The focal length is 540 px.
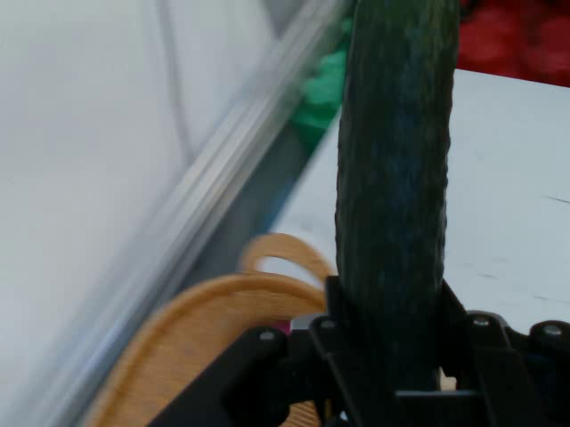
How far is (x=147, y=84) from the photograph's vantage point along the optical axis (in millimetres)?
672

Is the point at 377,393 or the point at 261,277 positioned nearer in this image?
the point at 377,393

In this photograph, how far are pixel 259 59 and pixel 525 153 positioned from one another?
41.3 cm

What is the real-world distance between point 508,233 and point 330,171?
0.735ft

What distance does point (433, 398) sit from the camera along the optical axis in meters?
0.110

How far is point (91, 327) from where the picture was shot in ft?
2.214

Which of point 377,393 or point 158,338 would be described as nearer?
point 377,393

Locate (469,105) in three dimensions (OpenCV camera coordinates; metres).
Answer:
(0.233, -0.137, 0.687)

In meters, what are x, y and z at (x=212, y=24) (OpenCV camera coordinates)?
(-0.098, -0.253, 0.725)

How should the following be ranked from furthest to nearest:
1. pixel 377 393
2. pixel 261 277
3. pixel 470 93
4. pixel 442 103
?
pixel 470 93
pixel 261 277
pixel 442 103
pixel 377 393

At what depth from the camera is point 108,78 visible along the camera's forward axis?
0.624m

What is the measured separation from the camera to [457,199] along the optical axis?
0.620 metres

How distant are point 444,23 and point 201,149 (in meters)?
0.679

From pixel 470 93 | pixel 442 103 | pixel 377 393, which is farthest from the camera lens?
pixel 470 93

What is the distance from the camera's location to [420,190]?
0.452 feet

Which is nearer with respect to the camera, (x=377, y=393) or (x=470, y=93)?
(x=377, y=393)

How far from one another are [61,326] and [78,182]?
0.186 meters

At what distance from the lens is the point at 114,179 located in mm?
688

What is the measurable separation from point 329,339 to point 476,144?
1.903ft

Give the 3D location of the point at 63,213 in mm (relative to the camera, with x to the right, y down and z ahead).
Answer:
(-265, 0, 650)

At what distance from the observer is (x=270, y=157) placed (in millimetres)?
856

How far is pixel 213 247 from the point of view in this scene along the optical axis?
80.3 cm

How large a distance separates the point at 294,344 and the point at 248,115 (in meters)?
0.680
